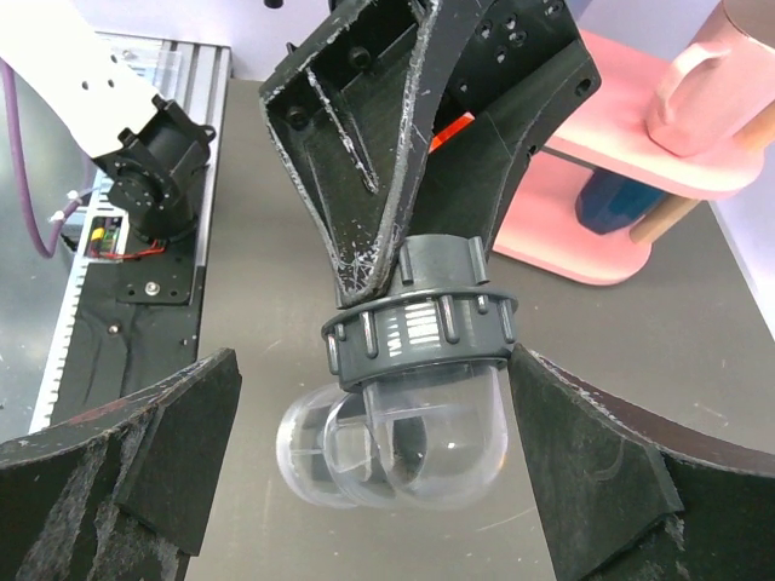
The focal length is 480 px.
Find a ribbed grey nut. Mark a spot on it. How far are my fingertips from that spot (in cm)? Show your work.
Where the fingertips would meet: pixel (375, 358), depth ≈ 14.9 cm
Ribbed grey nut: pixel (440, 315), depth ≈ 13.8 cm
Ahead = object depth - fingertip depth = 13.8 - 14.9 = -1.1 cm
Right of the fingertips ≈ 1.9 cm
Down from the fingertips ≈ -1.4 cm
Total distance = √(ahead² + right² + down²) = √((-1.1)² + 1.9² + (-1.4)²) = 2.6 cm
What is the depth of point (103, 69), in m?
0.36
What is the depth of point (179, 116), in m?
0.41
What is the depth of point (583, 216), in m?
0.59
